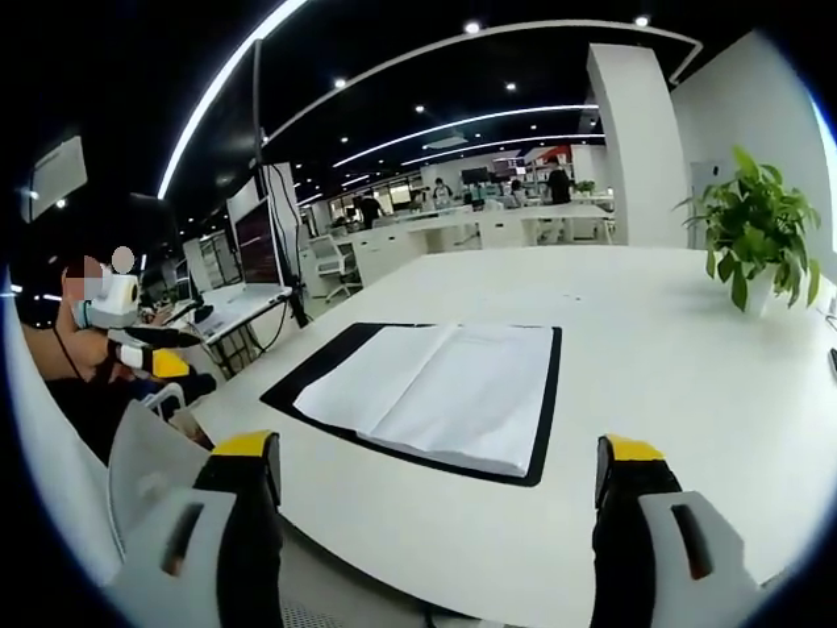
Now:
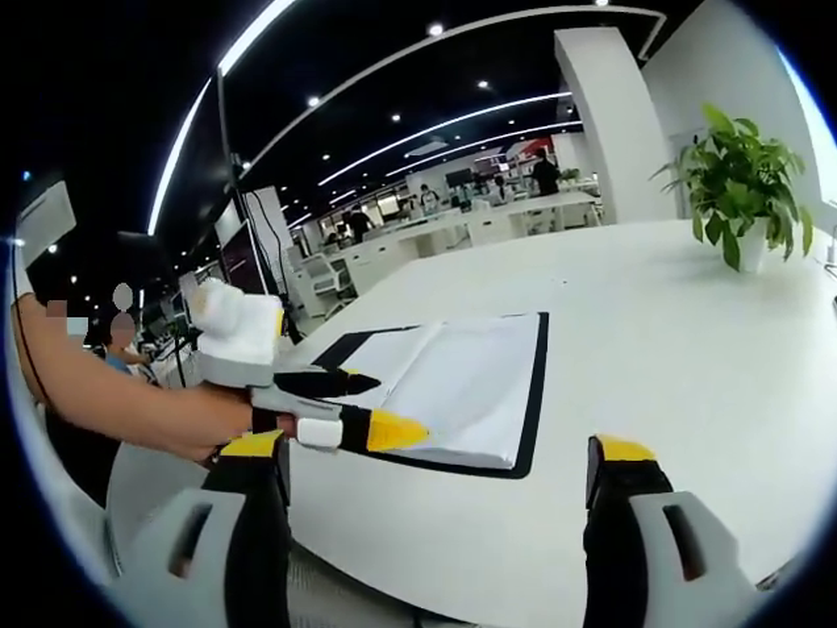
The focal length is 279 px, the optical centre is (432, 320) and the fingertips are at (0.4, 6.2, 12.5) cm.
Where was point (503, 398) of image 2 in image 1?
[517, 408]
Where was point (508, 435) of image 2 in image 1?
[521, 444]
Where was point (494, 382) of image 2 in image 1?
[508, 391]
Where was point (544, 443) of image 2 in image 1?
[555, 455]
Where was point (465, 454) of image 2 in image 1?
[479, 460]
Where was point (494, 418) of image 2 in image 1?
[508, 427]
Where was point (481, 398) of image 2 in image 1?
[496, 406]
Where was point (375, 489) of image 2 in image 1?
[386, 486]
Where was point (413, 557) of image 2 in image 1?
[425, 554]
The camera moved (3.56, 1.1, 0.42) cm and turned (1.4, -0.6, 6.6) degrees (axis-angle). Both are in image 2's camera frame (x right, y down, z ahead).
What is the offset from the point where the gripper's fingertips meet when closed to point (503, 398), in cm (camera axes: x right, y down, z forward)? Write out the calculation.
Match in image 1: (517, 408)
Lens distortion: too large to triangulate
Depth ~ 29.5 cm
Right of the camera ~ 7.9 cm
Down from the camera ~ 8.8 cm
From the fingertips = (right, down, depth) - fingertips = (7.9, 8.8, 29.5) - (0.4, 6.2, 12.5) = (7.5, 2.6, 17.0) cm
Between the fingers? no
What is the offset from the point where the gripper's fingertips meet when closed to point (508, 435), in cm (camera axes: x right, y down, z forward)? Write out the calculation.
Match in image 1: (521, 444)
Lens distortion: too large to triangulate
Depth ~ 24.5 cm
Right of the camera ~ 7.3 cm
Down from the camera ~ 11.1 cm
From the fingertips = (right, down, depth) - fingertips = (7.3, 11.1, 24.5) - (0.4, 6.2, 12.5) = (6.9, 4.9, 12.0) cm
Between the fingers? no
